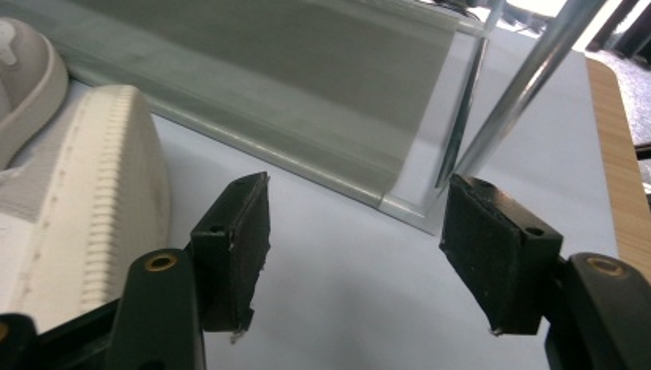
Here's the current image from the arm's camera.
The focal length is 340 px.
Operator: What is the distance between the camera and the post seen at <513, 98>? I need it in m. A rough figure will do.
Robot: 0.12
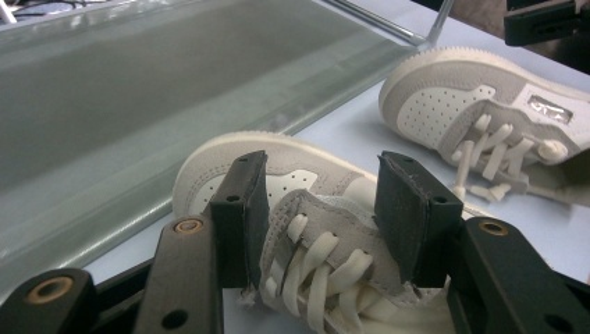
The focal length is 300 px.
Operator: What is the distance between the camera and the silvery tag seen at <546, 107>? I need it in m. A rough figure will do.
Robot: 0.18
